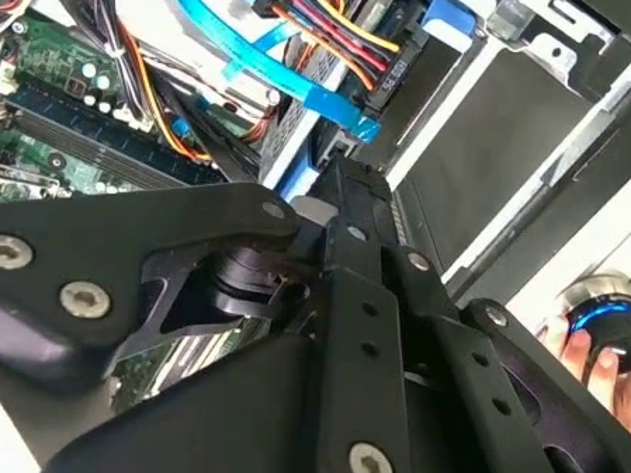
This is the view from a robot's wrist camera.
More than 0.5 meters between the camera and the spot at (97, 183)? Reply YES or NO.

NO.

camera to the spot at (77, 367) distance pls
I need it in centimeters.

From where the picture was taken, the spot at (77, 367) is about 6.6 centimeters away.

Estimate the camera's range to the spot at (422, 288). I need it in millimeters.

Relative to the camera, the spot at (422, 288) sits at a depth of 118 millimeters.

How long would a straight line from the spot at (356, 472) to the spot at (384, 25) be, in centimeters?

The distance separating the spot at (356, 472) and the spot at (384, 25) is roughly 16.9 centimeters.

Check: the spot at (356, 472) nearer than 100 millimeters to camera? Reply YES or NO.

YES.

